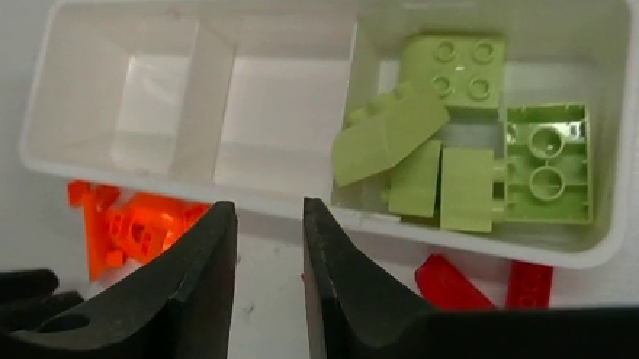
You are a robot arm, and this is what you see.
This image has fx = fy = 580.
- To shove the white tray near (206, 93) toward the middle of the image, which side of it do you press on, right or left?
- left
- To move the white tray near (206, 93) toward the middle of the image, do I slide it right or left?
- right
